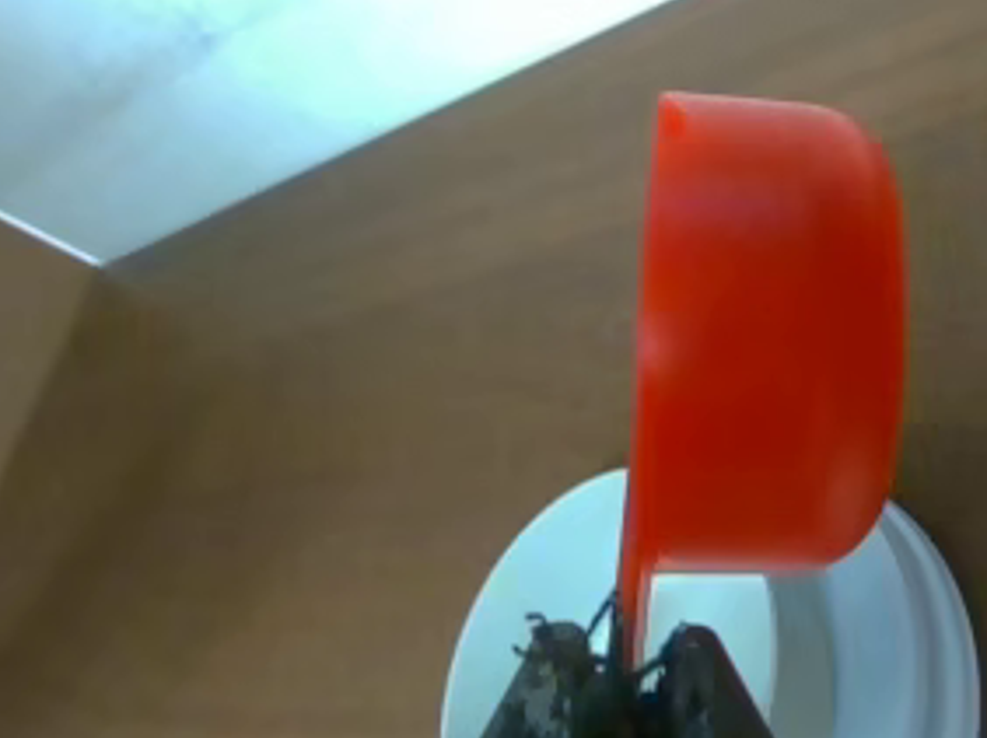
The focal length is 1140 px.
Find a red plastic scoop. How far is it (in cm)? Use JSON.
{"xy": [771, 341], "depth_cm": 10.2}
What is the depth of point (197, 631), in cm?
62.2
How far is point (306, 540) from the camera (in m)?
0.595
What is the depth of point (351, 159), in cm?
79.7
